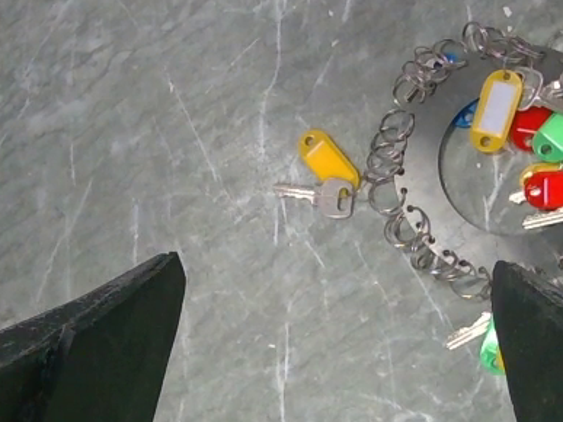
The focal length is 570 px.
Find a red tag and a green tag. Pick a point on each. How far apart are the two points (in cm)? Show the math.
Red tag: at (527, 121), depth ≈ 33.4 cm
Green tag: at (560, 136), depth ≈ 32.5 cm
Offset across the image ≈ 1.9 cm
Depth offset = 33.4 − 32.5 = 0.9 cm
Straight-line distance = √(offset across the image² + depth offset²) = √(1.9² + 0.9²) = 2.1 cm
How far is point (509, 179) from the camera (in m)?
0.34
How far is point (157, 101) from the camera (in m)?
0.39
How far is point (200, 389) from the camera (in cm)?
36.6
